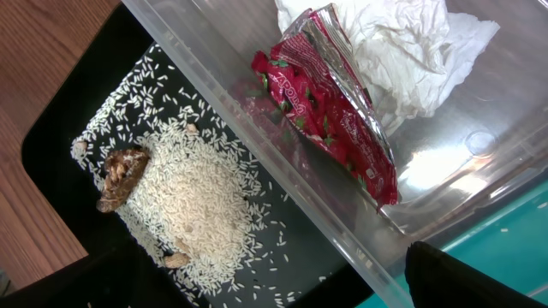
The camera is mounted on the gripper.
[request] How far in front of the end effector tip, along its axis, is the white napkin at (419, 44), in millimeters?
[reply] 105
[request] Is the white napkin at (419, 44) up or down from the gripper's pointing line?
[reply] up
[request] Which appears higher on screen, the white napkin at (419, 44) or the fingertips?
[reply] the white napkin at (419, 44)
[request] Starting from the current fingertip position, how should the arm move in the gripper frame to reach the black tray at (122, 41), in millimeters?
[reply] 125 to the left, then 56 up, then 173 forward
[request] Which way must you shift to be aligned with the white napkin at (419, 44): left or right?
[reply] right
